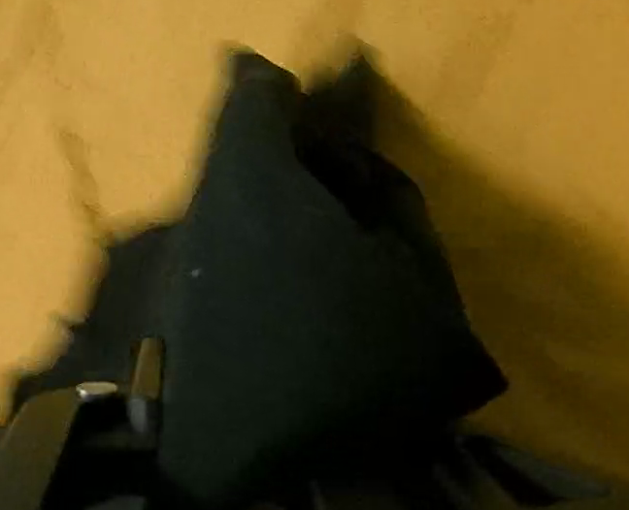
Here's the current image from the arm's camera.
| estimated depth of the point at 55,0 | 36.5 in |
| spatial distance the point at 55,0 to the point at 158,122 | 20.9 in |
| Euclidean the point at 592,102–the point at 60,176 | 20.3 in |
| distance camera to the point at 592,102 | 9.9 in |
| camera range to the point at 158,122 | 20.9 in |
